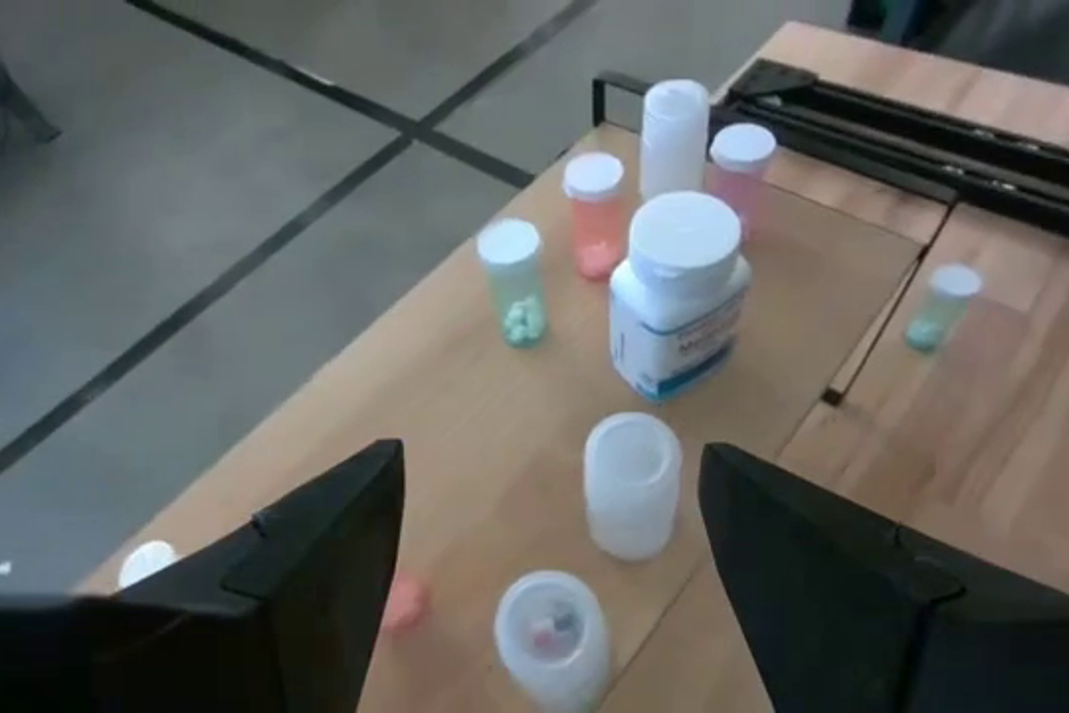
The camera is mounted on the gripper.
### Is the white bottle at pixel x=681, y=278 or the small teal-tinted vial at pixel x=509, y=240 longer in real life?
the white bottle

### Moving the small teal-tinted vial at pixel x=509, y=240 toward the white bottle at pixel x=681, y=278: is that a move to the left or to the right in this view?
right

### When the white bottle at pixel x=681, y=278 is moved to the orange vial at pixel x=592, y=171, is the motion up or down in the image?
up

